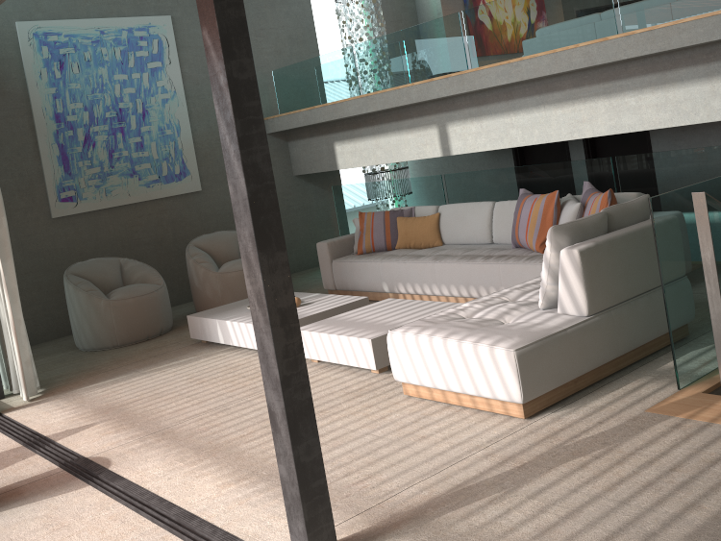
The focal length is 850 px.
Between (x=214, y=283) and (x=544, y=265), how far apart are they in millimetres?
4532

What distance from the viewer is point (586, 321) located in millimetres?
4505

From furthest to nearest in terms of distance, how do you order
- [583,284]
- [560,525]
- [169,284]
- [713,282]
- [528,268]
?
[169,284] > [528,268] > [583,284] > [713,282] > [560,525]

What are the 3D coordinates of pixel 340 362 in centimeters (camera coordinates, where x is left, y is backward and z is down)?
(13, -577, 61)

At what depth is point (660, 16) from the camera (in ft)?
20.2

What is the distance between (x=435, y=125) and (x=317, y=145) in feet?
6.94

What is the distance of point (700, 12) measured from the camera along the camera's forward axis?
591 cm

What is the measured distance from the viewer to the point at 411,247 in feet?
26.6

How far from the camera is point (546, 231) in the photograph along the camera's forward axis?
21.6 feet

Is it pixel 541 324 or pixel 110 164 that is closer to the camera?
pixel 541 324

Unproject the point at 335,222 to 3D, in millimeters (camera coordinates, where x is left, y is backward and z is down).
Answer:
(331, -11086, -630)

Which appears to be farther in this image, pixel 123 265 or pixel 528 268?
pixel 123 265

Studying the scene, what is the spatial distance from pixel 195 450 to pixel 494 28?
15.2ft

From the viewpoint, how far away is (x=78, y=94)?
8.99 metres

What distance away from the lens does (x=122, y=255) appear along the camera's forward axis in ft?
30.8

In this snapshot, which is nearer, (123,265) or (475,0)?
(123,265)

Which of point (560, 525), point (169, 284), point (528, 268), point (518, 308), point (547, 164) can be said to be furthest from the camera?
point (169, 284)

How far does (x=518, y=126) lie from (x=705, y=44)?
1.95 metres

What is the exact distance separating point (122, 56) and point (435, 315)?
584 centimetres

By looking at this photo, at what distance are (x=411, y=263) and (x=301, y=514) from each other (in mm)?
4336

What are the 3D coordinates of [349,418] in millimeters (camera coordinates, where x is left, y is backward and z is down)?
(59, -4800, 805)

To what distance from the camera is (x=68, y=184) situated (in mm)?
8972

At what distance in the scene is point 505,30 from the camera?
24.1 feet
